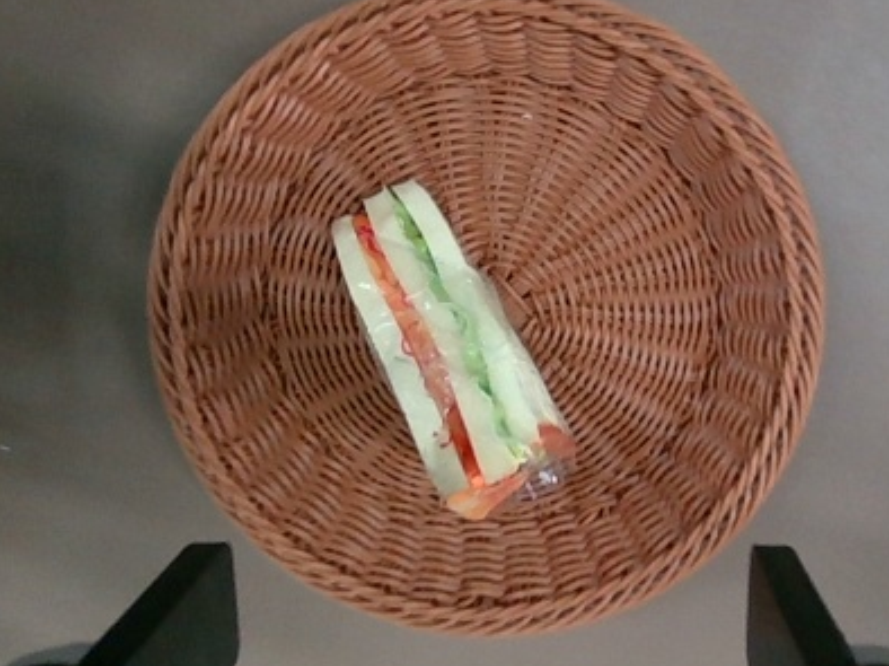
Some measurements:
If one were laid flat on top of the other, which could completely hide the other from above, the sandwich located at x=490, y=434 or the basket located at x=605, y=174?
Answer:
The basket
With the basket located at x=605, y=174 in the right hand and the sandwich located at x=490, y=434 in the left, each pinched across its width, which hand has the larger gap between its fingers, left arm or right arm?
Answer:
Right arm
